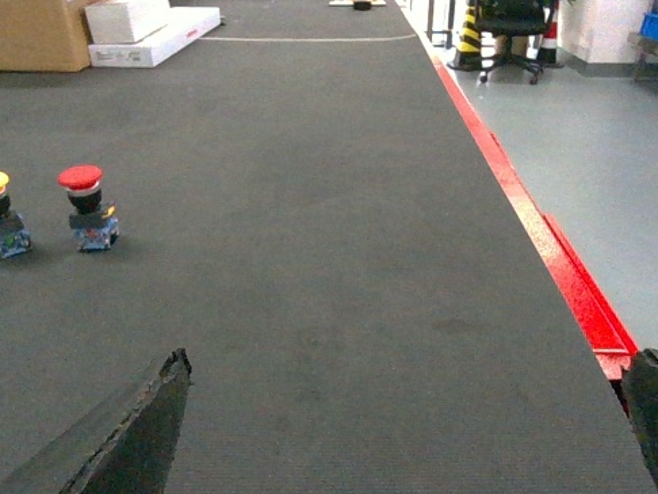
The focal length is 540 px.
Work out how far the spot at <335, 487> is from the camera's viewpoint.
32.1 centimeters

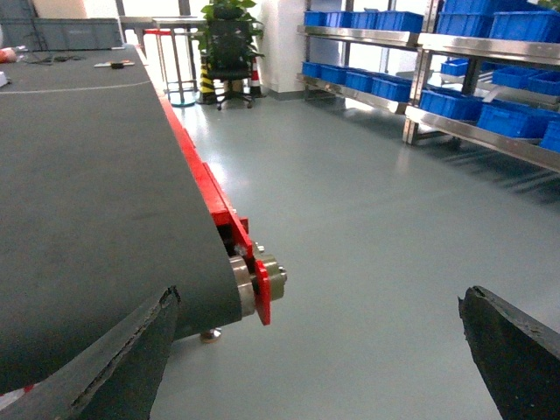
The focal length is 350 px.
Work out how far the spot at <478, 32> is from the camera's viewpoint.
236.8 centimeters

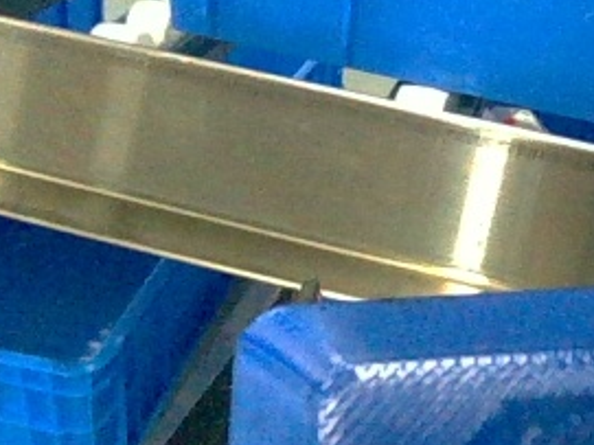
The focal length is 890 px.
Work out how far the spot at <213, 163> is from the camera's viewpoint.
36.4 centimeters

